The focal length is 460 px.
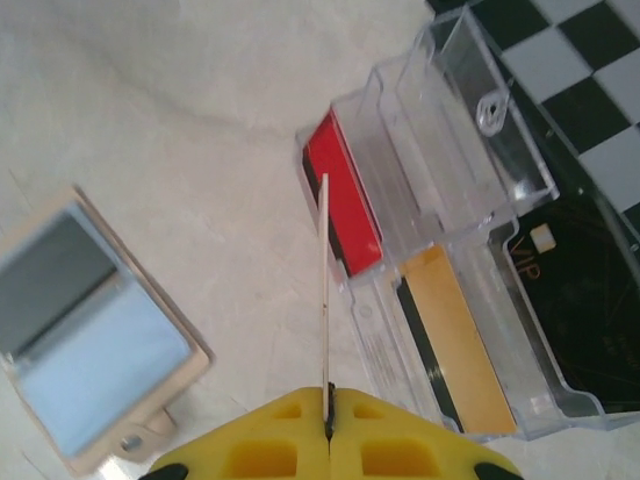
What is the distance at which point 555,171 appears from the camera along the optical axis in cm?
26.3

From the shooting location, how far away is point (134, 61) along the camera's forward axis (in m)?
0.341

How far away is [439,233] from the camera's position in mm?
236

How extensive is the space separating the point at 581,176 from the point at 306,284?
0.176 m

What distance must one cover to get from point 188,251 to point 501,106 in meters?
0.207

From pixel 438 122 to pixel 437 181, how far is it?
0.033 m

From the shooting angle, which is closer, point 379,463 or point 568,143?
point 379,463

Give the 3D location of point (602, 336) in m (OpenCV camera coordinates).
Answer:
(0.116, 0.040, 0.186)

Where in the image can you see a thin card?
[325,300]

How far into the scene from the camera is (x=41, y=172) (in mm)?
323

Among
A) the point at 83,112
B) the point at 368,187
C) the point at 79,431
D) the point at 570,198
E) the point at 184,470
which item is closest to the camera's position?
the point at 184,470

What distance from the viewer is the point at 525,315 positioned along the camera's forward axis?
0.212 m

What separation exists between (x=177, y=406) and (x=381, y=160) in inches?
7.59

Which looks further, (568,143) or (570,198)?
(568,143)

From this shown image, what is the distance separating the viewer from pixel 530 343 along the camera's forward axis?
211 mm

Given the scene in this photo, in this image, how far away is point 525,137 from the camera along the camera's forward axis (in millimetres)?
210

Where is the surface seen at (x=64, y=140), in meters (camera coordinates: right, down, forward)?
(-0.184, -0.072, 0.328)

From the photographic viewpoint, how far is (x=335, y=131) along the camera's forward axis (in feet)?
0.866
